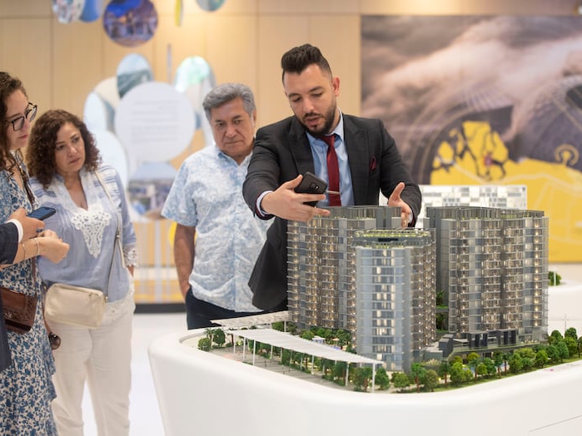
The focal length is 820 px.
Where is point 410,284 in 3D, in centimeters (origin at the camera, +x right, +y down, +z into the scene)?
(29, 16, 196)

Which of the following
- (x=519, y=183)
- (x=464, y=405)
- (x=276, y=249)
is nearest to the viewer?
(x=464, y=405)

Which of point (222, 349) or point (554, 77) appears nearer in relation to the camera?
point (222, 349)

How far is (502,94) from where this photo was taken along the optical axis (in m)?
10.5

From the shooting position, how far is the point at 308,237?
7.81 ft

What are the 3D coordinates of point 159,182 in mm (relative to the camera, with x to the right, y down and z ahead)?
(-1282, -345, 7938)

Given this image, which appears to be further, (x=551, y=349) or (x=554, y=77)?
(x=554, y=77)

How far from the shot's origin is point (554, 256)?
10665 millimetres

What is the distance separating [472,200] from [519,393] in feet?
11.4

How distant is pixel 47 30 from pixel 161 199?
245 centimetres

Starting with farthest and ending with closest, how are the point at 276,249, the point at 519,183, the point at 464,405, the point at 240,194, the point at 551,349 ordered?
the point at 519,183 > the point at 240,194 > the point at 276,249 > the point at 551,349 > the point at 464,405

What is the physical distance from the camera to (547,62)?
10.6 meters

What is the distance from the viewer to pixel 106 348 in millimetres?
3555

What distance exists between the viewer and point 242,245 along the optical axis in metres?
3.67

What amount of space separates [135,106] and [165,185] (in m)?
0.80

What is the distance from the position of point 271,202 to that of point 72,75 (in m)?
7.10

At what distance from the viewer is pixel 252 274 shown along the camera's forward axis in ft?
9.64

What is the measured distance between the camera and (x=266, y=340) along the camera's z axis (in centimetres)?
206

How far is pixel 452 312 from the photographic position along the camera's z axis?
2251 millimetres

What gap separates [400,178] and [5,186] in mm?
1385

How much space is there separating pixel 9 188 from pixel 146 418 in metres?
2.18

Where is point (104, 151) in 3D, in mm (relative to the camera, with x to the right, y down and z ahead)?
(-1772, -637, 7742)

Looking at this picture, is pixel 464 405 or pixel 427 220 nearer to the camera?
pixel 464 405
